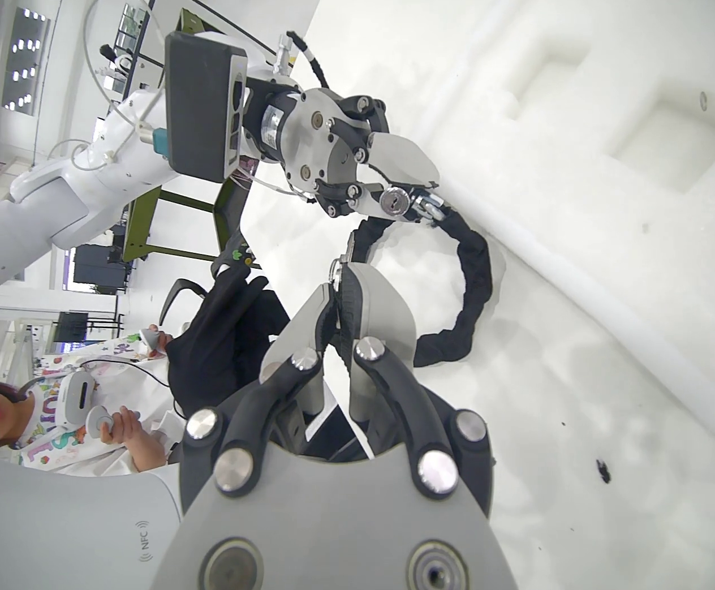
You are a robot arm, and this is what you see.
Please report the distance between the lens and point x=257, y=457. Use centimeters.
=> 6.1 centimeters
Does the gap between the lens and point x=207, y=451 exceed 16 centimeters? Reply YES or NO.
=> NO
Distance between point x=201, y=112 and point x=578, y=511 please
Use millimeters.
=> 342 millimeters
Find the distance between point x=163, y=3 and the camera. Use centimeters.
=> 111.6 centimeters
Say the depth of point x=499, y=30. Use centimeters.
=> 19.6 centimeters
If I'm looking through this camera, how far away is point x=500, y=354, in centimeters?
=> 22.5 centimeters
